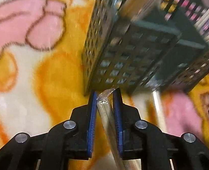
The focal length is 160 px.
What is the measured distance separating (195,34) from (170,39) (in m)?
0.056

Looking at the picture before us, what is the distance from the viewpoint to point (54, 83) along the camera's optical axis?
17.9 centimetres

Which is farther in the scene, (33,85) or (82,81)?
(82,81)

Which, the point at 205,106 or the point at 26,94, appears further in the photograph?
the point at 205,106

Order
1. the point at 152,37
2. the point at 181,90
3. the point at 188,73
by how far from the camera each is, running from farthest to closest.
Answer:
the point at 181,90 → the point at 188,73 → the point at 152,37

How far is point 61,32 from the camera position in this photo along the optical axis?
22.2 cm

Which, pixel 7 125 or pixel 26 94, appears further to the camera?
pixel 26 94

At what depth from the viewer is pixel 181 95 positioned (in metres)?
0.232

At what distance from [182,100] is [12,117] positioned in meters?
0.237

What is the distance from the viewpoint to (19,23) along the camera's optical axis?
0.205 meters

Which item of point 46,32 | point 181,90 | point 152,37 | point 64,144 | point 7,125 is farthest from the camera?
point 181,90

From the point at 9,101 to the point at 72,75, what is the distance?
0.083 metres

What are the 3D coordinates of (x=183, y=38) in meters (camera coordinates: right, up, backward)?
(0.097, 0.053, -0.168)

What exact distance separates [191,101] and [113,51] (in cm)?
18.4

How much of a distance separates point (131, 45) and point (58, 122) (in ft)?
0.352

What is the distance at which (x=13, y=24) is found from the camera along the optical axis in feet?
0.655

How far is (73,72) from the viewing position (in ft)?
0.638

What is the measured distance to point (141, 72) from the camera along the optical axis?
164mm

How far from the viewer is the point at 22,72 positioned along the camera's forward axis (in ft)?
0.559

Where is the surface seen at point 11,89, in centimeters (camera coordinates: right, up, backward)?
(-10.7, -0.9, -15.6)

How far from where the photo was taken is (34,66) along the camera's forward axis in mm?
180

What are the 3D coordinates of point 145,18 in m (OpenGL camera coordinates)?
(0.049, 0.075, -0.165)

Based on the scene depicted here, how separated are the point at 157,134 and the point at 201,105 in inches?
8.52
